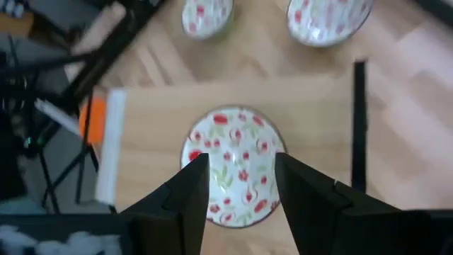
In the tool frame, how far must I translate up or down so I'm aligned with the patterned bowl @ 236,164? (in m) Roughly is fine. 0.07 m down
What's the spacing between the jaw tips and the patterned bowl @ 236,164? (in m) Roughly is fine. 0.14 m
